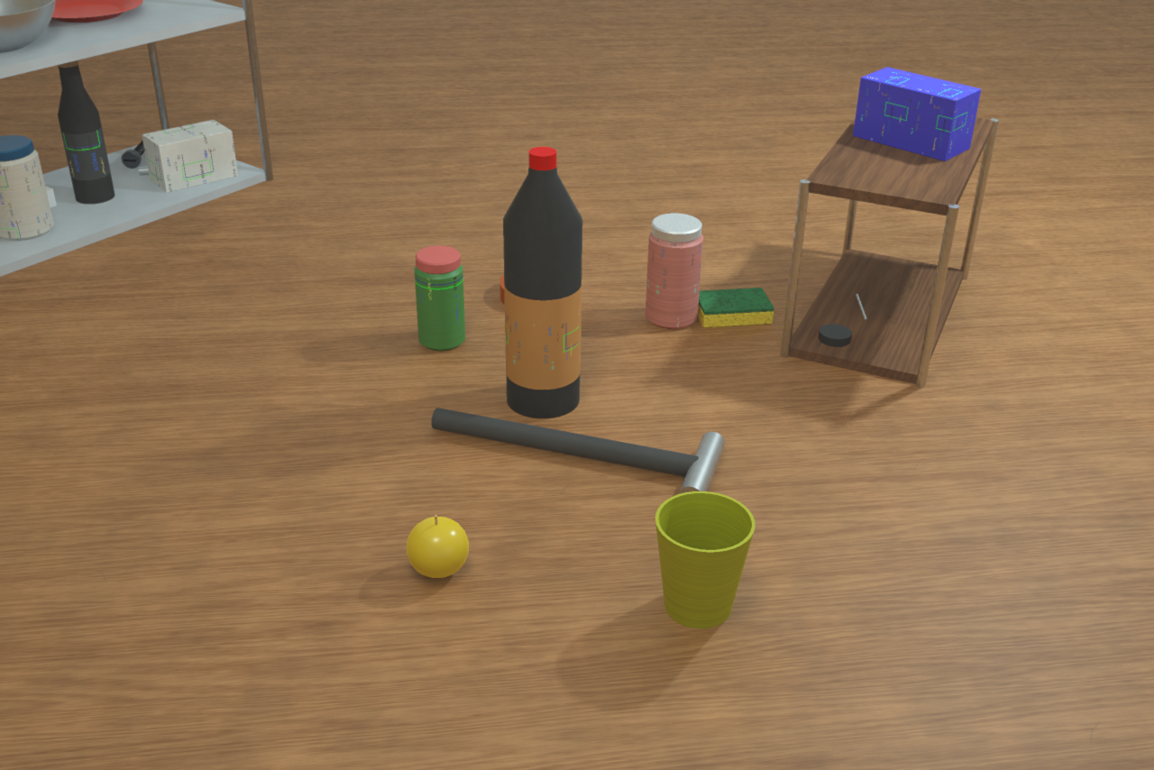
Question: Give the depth of the hammer located at (591, 446) relative to the camera. Measure in meters. Just the number.
Answer: 1.32

Question: Give the range difference of the box located at (916, 113) relative to the cup located at (700, 572). Measure in meters. Just the number.
Answer: 0.43

Question: Estimate depth: point (620, 457). Measure in meters. Just the number.
Answer: 1.31

Question: whether point (691, 603) is farther from the viewer than the jar located at (440, 297)
Write 1 for yes and 0 for no.
Answer: 0

